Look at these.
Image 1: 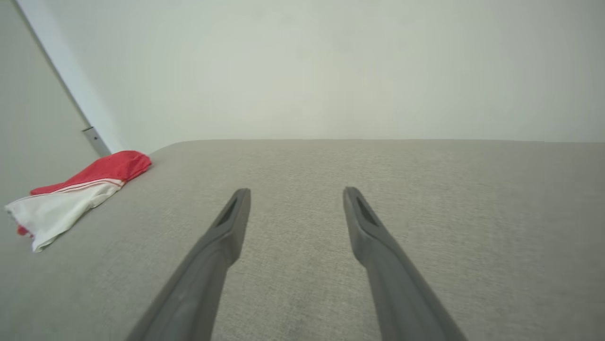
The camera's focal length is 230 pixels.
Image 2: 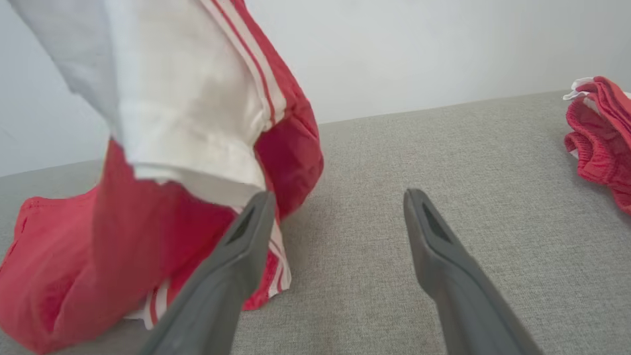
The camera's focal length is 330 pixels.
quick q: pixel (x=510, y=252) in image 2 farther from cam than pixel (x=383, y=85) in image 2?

No

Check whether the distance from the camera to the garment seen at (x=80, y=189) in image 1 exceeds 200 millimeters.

Yes

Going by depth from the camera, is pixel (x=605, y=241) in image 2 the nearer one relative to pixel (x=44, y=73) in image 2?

Yes

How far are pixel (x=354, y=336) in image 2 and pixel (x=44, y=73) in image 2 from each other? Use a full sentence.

A straight line from pixel (x=354, y=336) in image 2 to pixel (x=44, y=73) in image 2 would be 736 millimeters long.

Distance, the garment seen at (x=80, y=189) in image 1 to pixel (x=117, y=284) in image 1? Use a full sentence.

distance from the garment seen at (x=80, y=189) in image 1 to pixel (x=117, y=284) in image 1 is roughly 260 millimeters

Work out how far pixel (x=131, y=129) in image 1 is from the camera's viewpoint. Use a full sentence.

From where the picture was taken, pixel (x=131, y=129) in image 1 is about 918 millimeters away.

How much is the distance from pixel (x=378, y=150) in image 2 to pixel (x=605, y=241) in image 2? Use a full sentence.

Pixel (x=378, y=150) in image 2 and pixel (x=605, y=241) in image 2 sit about 203 millimeters from each other.

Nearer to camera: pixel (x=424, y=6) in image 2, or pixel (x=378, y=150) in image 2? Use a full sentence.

Between pixel (x=424, y=6) in image 2 and pixel (x=378, y=150) in image 2, the lens is nearest to pixel (x=378, y=150) in image 2.

